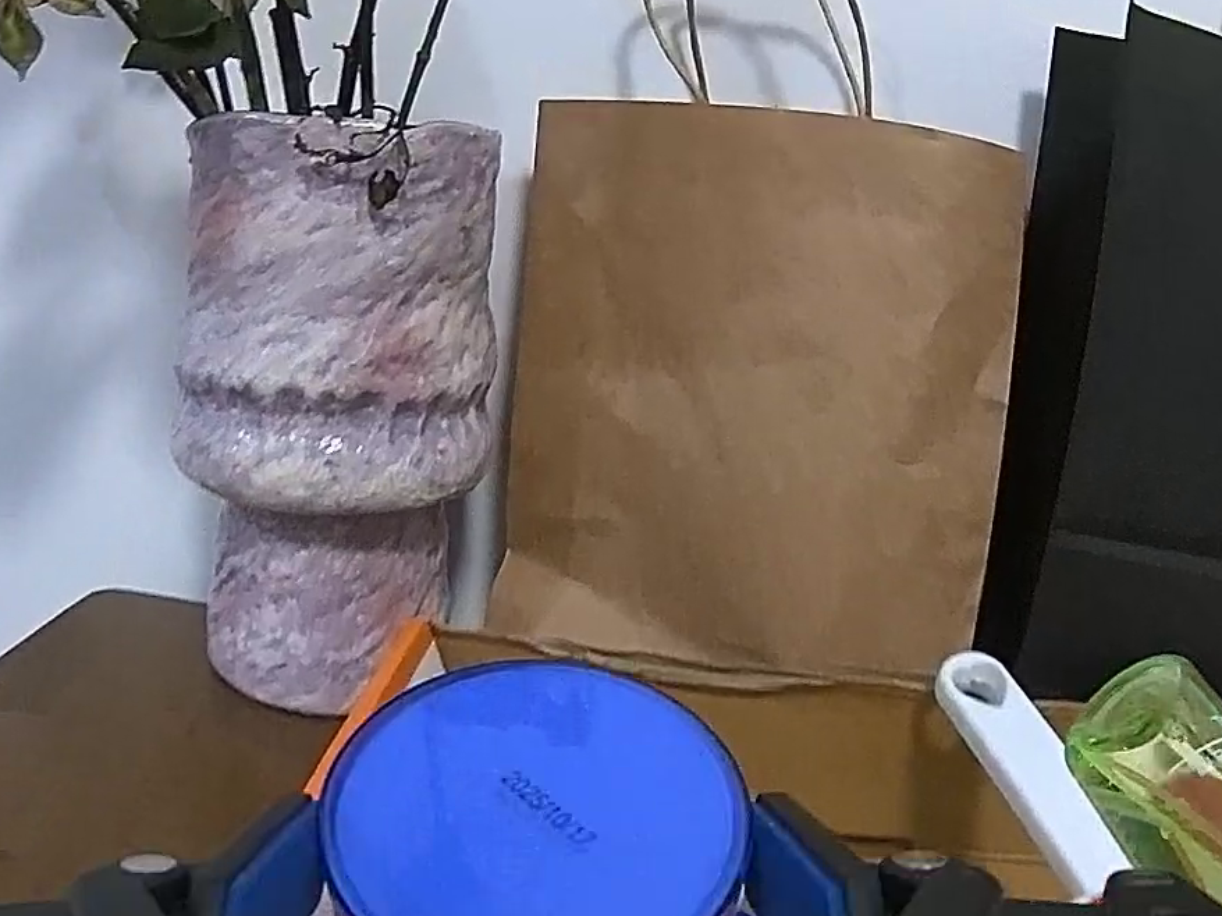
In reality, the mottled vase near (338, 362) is 12.5 centimetres wide.
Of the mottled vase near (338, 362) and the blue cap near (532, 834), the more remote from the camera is the mottled vase.
